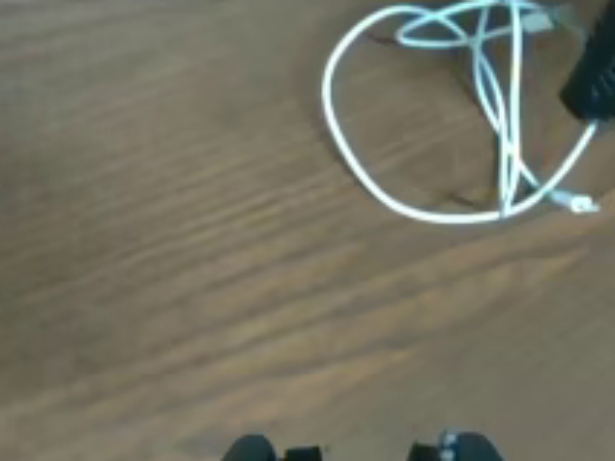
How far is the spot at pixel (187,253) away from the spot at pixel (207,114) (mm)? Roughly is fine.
68 millimetres

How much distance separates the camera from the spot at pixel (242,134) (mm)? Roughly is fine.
425 millimetres

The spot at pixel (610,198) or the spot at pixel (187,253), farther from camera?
the spot at pixel (610,198)

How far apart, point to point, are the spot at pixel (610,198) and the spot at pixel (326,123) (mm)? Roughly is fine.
145 millimetres

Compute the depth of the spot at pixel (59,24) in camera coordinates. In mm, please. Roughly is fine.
428 millimetres

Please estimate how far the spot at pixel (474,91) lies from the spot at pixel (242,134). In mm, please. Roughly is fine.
122 millimetres

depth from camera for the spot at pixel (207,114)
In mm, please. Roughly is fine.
425 millimetres

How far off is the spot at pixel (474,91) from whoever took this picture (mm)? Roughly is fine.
465 millimetres

